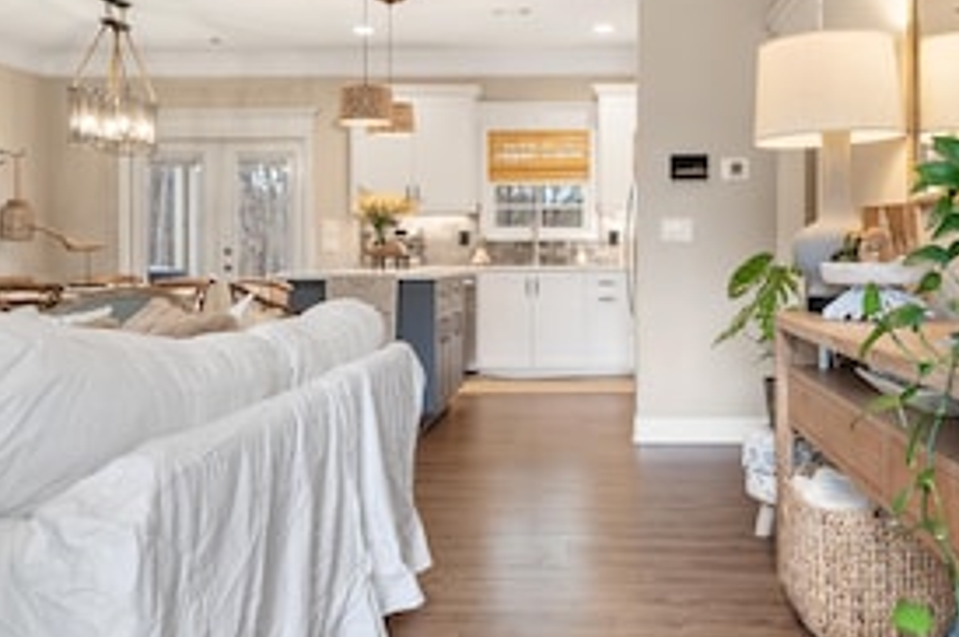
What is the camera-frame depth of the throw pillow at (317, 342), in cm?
276.1
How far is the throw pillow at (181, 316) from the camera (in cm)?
252.4
